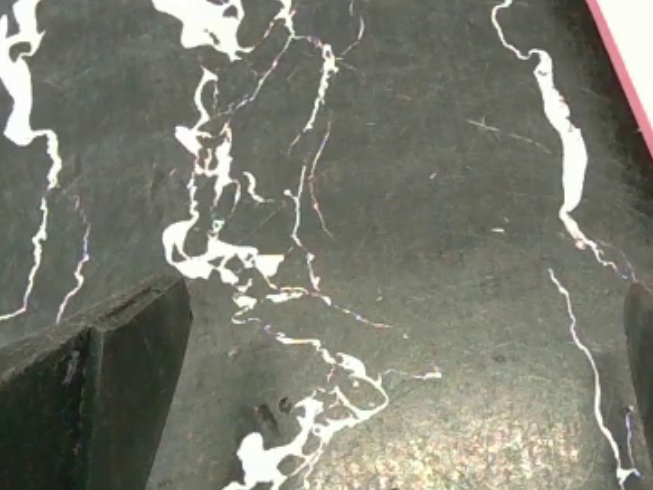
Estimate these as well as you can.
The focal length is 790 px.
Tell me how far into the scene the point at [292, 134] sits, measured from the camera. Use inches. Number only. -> 8.2
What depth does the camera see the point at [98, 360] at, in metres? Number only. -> 0.118
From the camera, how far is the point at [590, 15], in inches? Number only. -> 8.1
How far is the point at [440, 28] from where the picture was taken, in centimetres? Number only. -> 21.3
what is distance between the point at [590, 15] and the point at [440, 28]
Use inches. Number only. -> 1.7
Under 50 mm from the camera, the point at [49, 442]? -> No.
